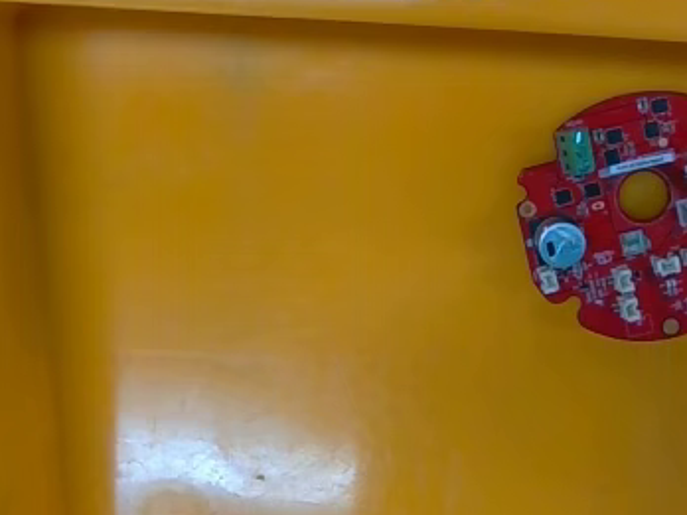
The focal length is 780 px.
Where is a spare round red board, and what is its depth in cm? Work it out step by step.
Pixel: (648, 216)
Edge pixels: (622, 98), (675, 334)
Apparent size = √((675 - 622)² + (334 - 98)²) = 242 px
Actual size ≈ 9.0 cm
Depth = focal length · actual size / apparent size = 780 · 9.0 / 242 = 29.0 cm
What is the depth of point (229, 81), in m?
0.277
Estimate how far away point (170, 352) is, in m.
0.309
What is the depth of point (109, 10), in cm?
26.7
